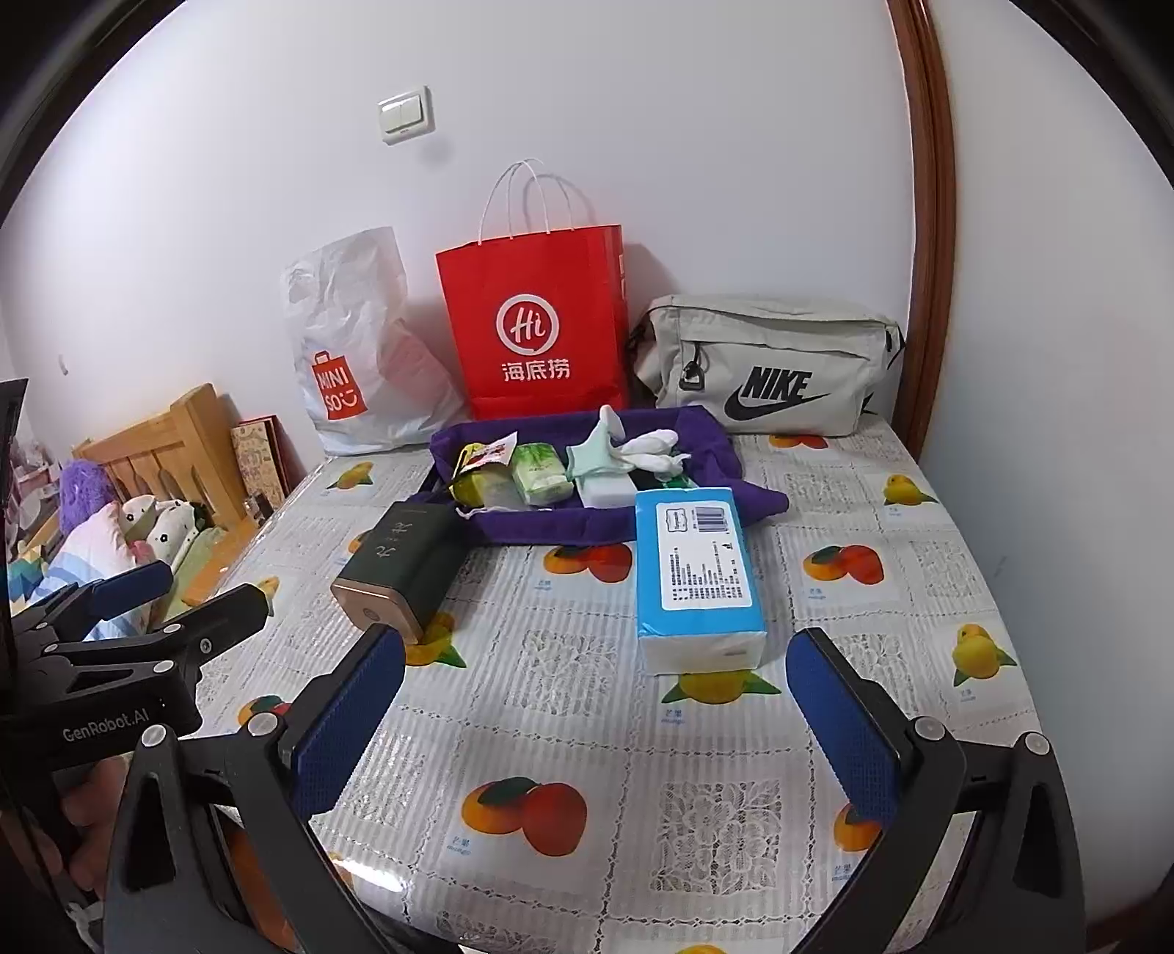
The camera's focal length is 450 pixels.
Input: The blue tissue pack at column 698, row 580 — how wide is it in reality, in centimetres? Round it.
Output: 9 cm
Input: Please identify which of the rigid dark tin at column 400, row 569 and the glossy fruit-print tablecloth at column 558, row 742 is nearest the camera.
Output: the glossy fruit-print tablecloth
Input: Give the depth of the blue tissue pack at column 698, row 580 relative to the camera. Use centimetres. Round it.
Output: 32 cm
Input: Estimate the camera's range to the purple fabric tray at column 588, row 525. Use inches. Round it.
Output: 17 in
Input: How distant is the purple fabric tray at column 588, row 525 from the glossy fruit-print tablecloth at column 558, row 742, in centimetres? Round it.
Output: 21 cm
